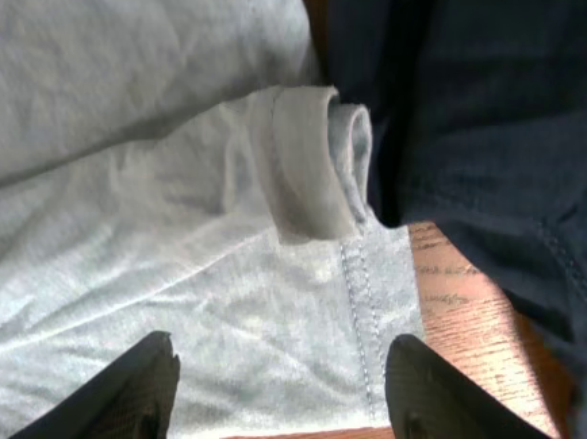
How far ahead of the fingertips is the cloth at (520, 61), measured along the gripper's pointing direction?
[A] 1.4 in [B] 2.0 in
A
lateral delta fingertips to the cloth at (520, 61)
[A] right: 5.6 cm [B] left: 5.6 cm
A
